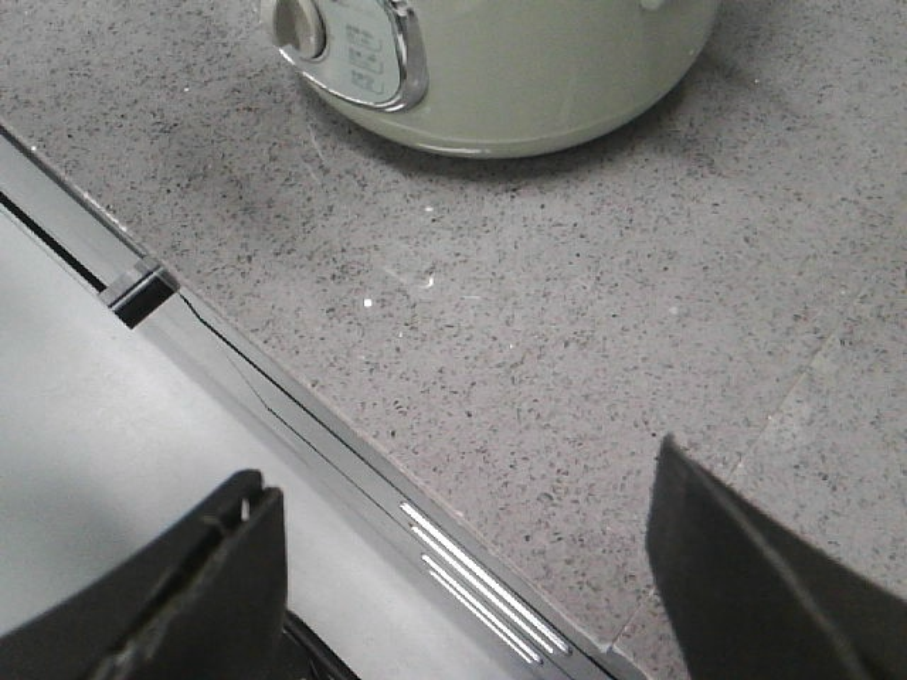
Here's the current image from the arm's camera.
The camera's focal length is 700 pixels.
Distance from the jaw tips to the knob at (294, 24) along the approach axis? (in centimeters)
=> 23
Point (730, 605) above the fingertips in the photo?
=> no
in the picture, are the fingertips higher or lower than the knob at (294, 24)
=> lower
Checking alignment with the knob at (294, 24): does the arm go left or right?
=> left
